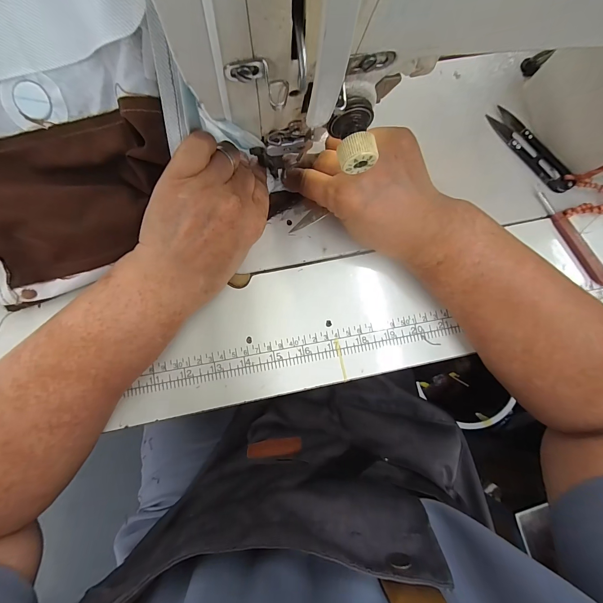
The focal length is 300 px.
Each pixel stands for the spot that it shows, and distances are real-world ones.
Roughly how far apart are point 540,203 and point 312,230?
0.22 metres

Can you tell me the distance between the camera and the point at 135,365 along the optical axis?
21.7 cm

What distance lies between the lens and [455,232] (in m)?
0.22

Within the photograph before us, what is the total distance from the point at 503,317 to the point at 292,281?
16.4cm

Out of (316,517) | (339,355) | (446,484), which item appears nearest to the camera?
(316,517)

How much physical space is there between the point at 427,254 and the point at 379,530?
19.7 cm

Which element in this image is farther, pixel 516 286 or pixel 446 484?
pixel 446 484

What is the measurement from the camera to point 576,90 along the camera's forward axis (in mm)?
245

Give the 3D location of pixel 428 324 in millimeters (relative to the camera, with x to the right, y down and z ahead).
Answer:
(112, 20, 269)

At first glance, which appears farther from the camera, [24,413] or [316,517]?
[316,517]

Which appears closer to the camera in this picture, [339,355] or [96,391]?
[96,391]

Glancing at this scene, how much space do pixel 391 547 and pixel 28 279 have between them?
0.32 meters

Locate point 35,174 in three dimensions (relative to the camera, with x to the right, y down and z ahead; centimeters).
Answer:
(-18.0, -8.6, 20.7)

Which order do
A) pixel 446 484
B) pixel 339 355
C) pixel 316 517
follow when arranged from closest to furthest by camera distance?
pixel 316 517 → pixel 339 355 → pixel 446 484

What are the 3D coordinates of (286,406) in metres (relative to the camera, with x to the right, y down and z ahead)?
(-0.022, 0.157, 0.453)

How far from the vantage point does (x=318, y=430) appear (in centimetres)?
42.7

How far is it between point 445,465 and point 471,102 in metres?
0.42

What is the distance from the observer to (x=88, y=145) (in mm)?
209

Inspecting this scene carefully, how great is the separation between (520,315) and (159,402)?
0.28 metres

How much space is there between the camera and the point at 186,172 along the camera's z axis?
189 millimetres

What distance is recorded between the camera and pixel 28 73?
0.19m

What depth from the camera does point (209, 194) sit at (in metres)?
0.19

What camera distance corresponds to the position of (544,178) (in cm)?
28.8
